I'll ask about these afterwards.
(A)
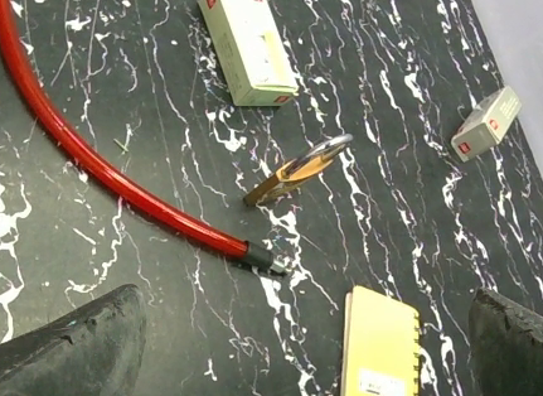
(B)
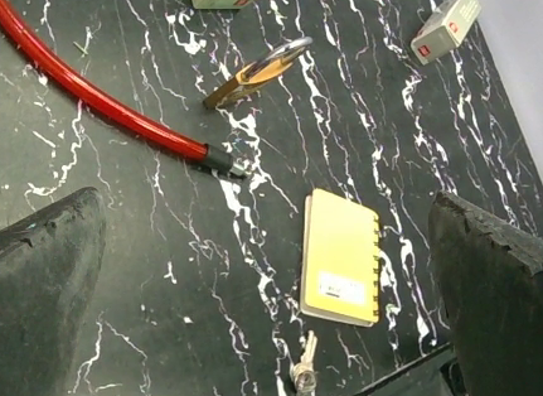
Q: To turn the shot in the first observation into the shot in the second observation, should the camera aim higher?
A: no
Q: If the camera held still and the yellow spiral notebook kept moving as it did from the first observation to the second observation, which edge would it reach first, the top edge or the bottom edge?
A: the top edge
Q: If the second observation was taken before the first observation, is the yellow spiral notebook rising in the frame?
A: no
